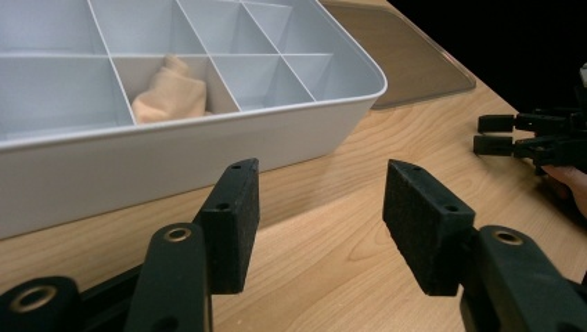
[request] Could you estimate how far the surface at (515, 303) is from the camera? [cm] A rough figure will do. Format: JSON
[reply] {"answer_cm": 5}
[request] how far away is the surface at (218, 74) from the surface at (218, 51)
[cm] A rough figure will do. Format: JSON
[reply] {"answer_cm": 11}
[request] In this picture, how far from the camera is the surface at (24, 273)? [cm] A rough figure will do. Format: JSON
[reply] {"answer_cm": 15}
